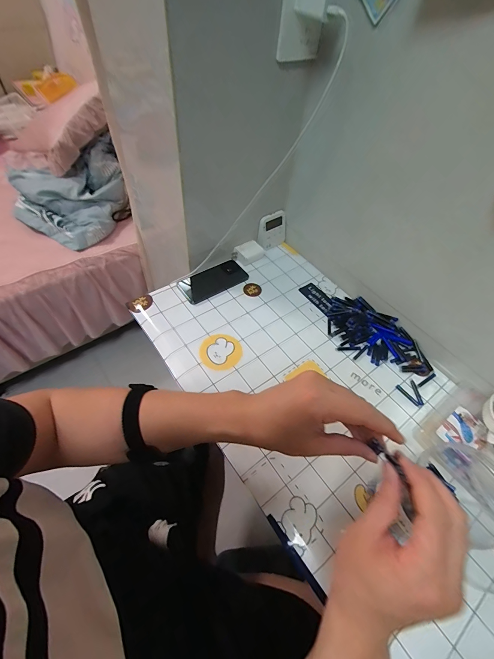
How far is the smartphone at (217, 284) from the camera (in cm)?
65.4
